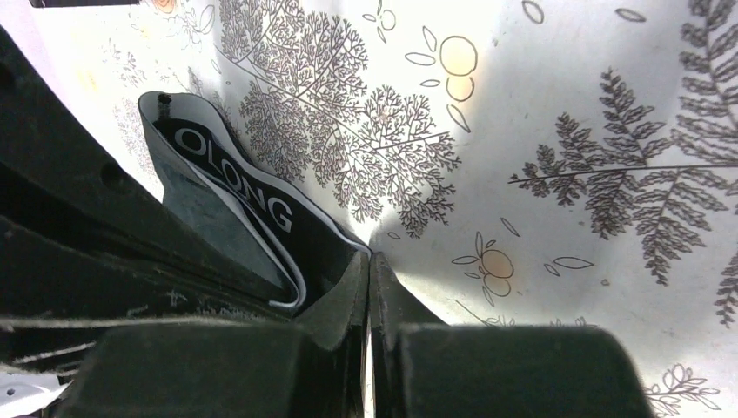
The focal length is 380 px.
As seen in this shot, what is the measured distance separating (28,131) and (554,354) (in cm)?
10.2

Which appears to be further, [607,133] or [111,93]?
[111,93]

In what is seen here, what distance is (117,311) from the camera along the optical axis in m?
0.09

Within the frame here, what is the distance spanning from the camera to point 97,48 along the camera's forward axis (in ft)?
1.00

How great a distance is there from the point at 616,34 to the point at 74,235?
12.7cm

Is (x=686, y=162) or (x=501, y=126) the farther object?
(x=501, y=126)

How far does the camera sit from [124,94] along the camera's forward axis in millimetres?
306

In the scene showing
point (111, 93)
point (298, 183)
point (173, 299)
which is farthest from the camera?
point (111, 93)

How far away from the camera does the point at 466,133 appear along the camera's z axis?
0.10m

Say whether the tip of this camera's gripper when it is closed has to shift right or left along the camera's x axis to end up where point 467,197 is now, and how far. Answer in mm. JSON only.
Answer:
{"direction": "right", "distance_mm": 29}

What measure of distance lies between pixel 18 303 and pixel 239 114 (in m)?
0.13

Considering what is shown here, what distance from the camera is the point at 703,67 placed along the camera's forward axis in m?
0.07

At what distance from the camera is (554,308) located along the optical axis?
10.5 centimetres

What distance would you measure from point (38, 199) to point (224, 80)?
4.67 inches

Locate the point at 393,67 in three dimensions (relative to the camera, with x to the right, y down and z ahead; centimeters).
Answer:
(0.6, -4.3, 11.1)

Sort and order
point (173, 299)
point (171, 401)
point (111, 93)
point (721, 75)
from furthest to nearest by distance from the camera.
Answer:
point (111, 93) > point (173, 299) > point (721, 75) > point (171, 401)

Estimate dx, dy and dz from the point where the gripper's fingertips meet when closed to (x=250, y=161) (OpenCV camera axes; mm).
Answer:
(-60, -44, 38)

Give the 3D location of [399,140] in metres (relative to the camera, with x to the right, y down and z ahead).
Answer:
(0.009, -0.023, 0.120)

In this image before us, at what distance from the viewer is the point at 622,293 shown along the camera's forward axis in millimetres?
90

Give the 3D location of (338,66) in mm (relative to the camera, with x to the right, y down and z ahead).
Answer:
(-11, -49, 126)

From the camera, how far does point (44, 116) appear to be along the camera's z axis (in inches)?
3.15

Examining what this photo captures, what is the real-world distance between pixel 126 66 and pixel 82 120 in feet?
0.90

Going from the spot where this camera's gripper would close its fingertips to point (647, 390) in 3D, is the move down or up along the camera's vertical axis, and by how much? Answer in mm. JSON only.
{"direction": "down", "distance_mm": 27}

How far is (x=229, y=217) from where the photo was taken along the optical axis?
158mm

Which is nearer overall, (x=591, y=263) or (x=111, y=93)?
(x=591, y=263)

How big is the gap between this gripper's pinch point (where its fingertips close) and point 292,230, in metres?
0.04

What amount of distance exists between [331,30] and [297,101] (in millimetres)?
35
